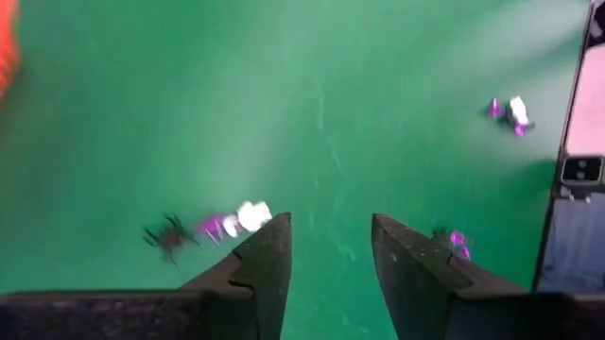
Give me the range from the camera to the black spider at (173,235).
Answer:
About 21.2 cm from the camera.
Could you tell me how far to the left or right the black spider at (173,235) is from the fingers?
Answer:
For the black spider at (173,235): 10.2 cm to the left.
Should the arm shift up or down, in the image from its camera, to be aimed at the black spider at (173,235)?
Answer:
Looks like down.
